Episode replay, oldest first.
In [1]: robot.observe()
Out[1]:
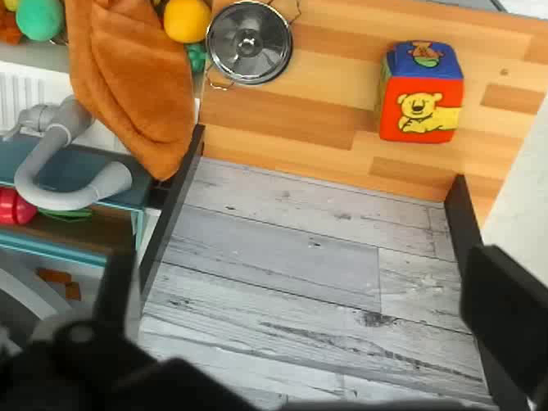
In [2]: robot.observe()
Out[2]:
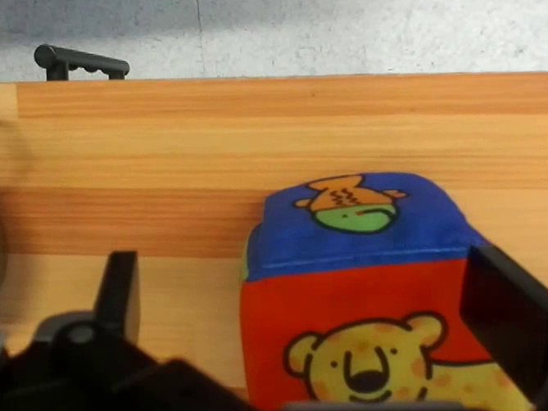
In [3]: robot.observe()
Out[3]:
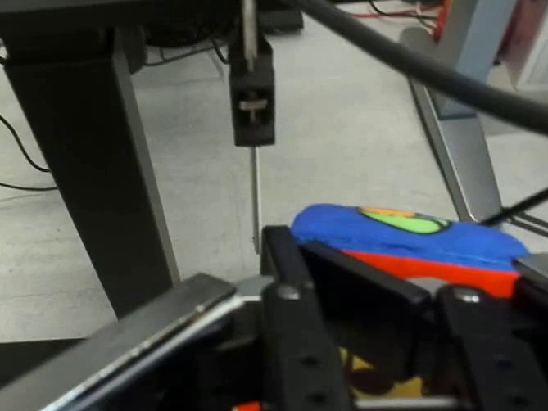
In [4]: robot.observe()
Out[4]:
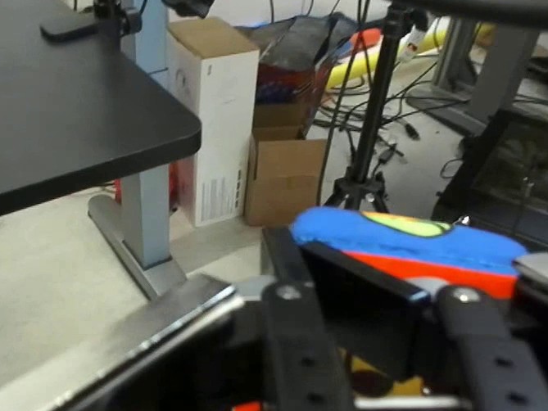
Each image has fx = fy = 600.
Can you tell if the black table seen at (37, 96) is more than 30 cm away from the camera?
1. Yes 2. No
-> 1.
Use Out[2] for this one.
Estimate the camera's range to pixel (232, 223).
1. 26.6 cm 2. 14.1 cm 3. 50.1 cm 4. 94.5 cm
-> 1.
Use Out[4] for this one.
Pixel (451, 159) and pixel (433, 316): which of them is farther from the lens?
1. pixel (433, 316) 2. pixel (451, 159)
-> 2.
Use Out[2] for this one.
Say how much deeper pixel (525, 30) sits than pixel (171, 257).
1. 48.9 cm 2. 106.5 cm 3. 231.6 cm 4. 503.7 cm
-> 1.
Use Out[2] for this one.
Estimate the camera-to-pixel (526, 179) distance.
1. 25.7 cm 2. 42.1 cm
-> 1.
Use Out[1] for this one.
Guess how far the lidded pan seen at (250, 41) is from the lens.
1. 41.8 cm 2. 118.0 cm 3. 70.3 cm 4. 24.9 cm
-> 3.
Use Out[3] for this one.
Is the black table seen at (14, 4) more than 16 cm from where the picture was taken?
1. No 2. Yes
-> 2.
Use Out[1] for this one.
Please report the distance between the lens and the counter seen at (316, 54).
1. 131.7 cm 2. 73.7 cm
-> 2.
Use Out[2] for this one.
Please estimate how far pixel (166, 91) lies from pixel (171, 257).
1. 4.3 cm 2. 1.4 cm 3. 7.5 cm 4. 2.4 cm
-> 3.
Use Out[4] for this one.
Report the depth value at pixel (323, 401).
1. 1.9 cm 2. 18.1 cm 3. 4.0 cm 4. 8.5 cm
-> 4.
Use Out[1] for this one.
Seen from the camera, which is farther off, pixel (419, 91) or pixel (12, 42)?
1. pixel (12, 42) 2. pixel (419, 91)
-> 1.
